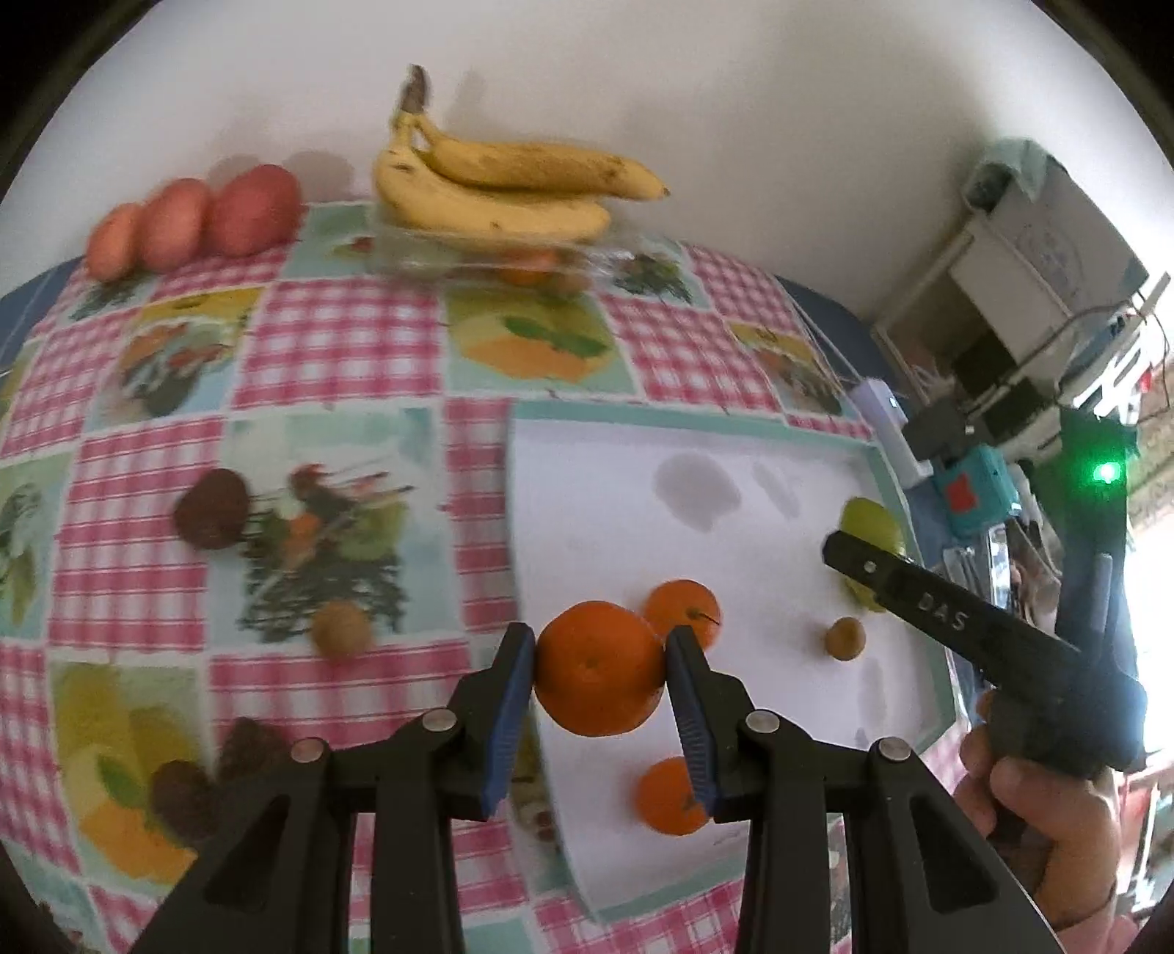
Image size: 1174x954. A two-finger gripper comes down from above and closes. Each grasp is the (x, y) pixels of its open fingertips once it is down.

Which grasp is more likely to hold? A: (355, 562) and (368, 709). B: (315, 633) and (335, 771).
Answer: A

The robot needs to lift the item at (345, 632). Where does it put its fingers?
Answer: [[313, 677], [378, 592]]

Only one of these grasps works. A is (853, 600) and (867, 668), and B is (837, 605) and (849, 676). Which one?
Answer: B

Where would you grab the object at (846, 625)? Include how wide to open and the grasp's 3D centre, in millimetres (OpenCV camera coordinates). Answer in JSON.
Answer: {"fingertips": [[828, 605], [843, 677]], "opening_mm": 47, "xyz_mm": [150, 77, 243]}

